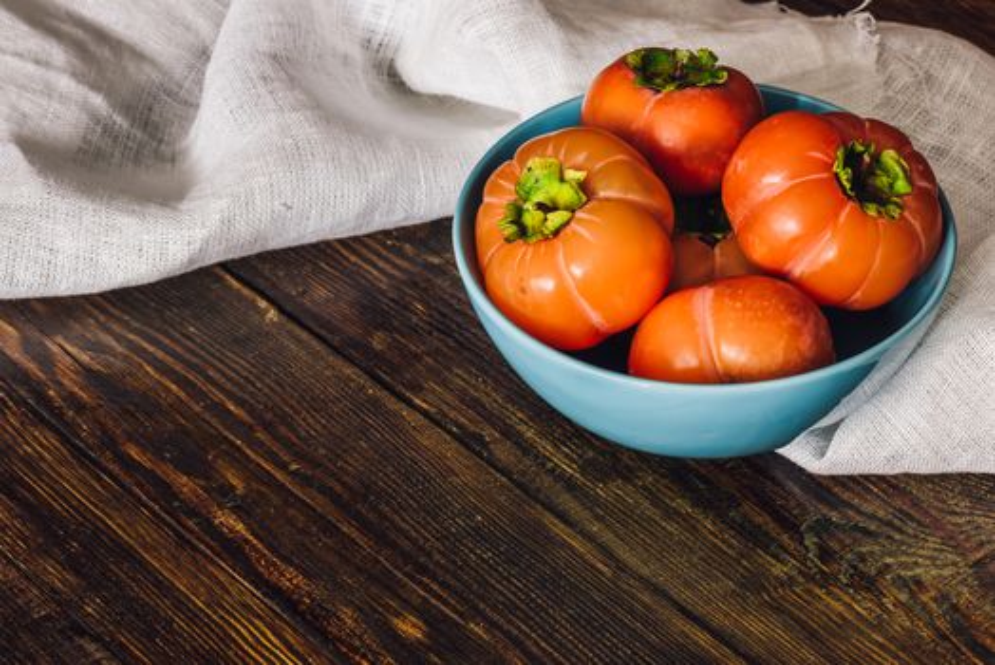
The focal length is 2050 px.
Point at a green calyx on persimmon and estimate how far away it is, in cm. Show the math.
Location: (675, 69)
Edges: (625, 63), (728, 73)
Size in pixels = √((728 − 625)² + (73 − 63)²) = 103 px
Actual size ≈ 3.9 cm
Depth = focal length × actual size ÷ size in pixels = 2050 × 3.9 ÷ 103 = 77.6 cm
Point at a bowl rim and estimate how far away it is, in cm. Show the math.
Location: (657, 384)
Edges: (456, 263), (931, 312)
Size in pixels = √((931 − 456)² + (312 − 263)²) = 478 px
Actual size ≈ 17.3 cm
Depth = focal length × actual size ÷ size in pixels = 2050 × 17.3 ÷ 478 = 74.2 cm
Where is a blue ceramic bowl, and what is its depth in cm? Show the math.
Location: (692, 405)
Edges: (475, 310), (901, 360)
Size in pixels = √((901 − 475)² + (360 − 310)²) = 429 px
Actual size ≈ 15.3 cm
Depth = focal length × actual size ÷ size in pixels = 2050 × 15.3 ÷ 429 = 73.1 cm
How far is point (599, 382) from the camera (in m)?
0.72
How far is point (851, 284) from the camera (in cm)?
73.1
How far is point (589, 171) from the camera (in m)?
0.74
